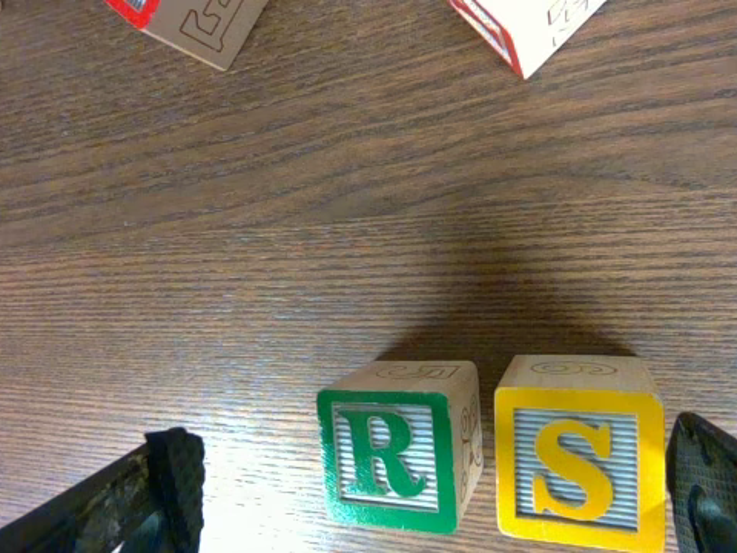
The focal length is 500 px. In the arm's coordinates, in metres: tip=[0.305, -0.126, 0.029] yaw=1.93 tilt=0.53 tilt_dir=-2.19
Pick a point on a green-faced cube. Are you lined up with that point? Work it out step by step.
Green-faced cube: pixel (399, 409)
Spot straight below the gripper: (461, 401)
Offset right in the picture: about -0.005 m
Offset up in the picture: about 0.006 m
Picture right, in the arm's axes = (cos(yaw), sin(yaw)) = (cos(1.93), sin(1.93)) = (-0.352, 0.936)
Picture up, in the arm's axes = (-sin(yaw), cos(yaw)) = (-0.936, -0.352)
Move = offset right * picture right + offset up * picture up = -0.005 * (-0.352, 0.936) + 0.006 * (-0.936, -0.352) = (-0.004, -0.007) m
Goal = tip + move = (0.305, -0.126) + (-0.004, -0.007) = (0.301, -0.133) m
Length of the move = sqrt((-0.004)^2 + (-0.007)^2) = 0.008 m
Lined up (within 0.02 m)? 0.008 < 0.02, so yes
